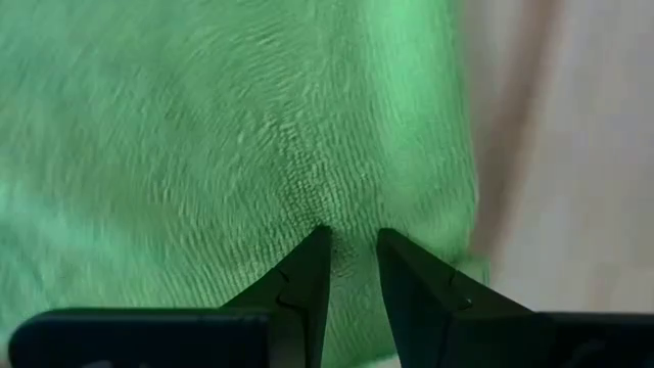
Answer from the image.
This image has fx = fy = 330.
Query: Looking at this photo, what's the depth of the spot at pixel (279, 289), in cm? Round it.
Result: 7 cm
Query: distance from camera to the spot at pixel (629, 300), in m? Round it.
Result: 0.14 m
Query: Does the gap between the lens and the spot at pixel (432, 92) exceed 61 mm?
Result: Yep
